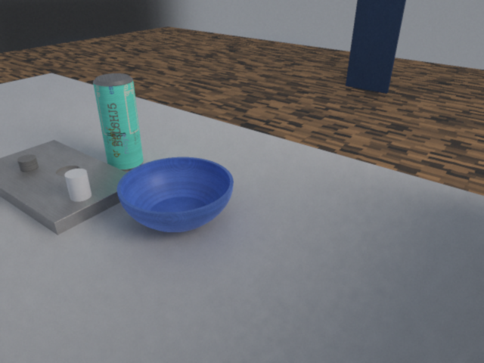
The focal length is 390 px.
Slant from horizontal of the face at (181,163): 80°
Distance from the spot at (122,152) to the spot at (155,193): 10 cm
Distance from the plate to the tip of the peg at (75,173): 3 cm
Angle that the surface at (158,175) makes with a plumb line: 27°
